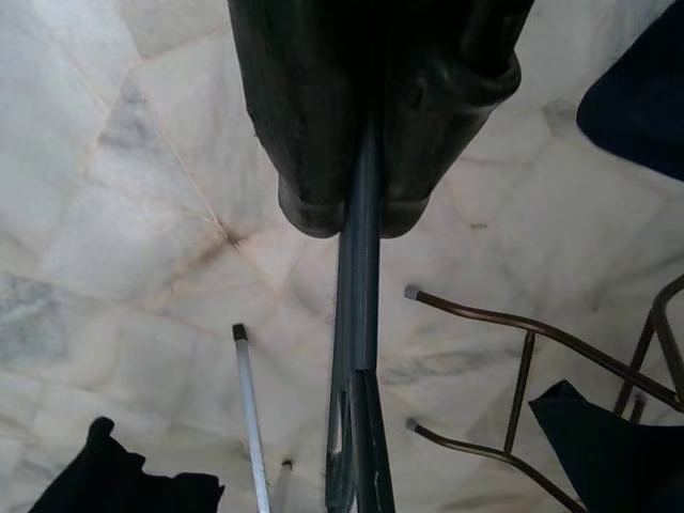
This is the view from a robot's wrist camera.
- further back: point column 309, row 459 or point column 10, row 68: point column 309, row 459
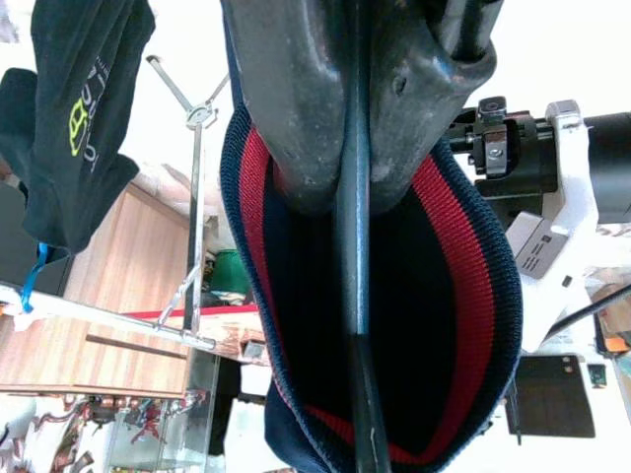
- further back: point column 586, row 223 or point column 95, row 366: point column 95, row 366
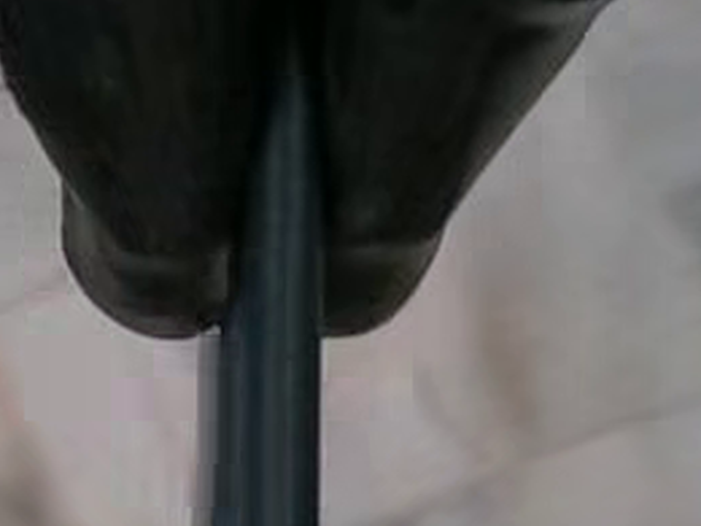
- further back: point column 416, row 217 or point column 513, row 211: point column 513, row 211
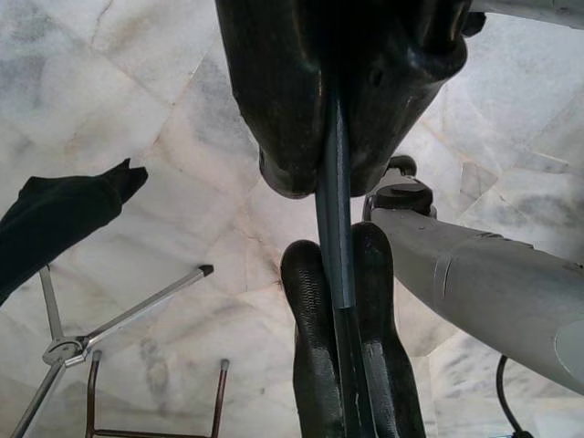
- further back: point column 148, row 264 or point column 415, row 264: point column 148, row 264
